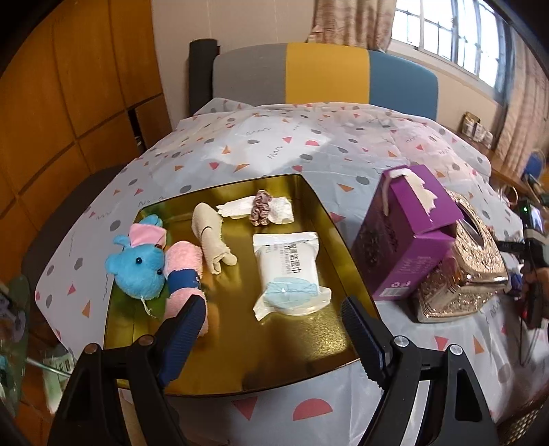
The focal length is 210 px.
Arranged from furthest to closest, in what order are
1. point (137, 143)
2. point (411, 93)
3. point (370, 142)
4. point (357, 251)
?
point (137, 143) → point (411, 93) → point (370, 142) → point (357, 251)

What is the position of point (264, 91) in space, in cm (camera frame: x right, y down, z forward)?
(-4.0, -68.7, 80.3)

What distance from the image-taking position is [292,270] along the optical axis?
0.720ft

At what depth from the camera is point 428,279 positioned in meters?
0.19

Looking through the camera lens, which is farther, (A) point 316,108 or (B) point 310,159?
(A) point 316,108

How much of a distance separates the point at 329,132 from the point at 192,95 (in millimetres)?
866

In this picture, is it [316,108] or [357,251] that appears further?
[316,108]

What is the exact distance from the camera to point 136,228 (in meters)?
0.26

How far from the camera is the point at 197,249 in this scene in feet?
0.83

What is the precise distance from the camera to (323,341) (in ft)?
0.66

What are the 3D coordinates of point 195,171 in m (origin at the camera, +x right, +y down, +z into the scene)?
(-0.180, -0.159, 0.447)

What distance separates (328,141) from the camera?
1.760 ft

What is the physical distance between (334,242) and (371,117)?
2.348 ft

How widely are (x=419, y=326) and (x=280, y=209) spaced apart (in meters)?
0.25

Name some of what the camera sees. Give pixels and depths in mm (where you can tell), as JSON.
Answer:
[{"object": "ornate metallic tissue box", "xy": [470, 268]}, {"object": "white cloth", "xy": [281, 213], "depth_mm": 300}, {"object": "gold tray", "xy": [240, 360], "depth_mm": 192}]

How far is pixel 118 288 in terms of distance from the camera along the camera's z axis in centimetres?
20.7

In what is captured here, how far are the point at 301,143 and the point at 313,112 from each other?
0.38 meters

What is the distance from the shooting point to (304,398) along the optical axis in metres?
0.16
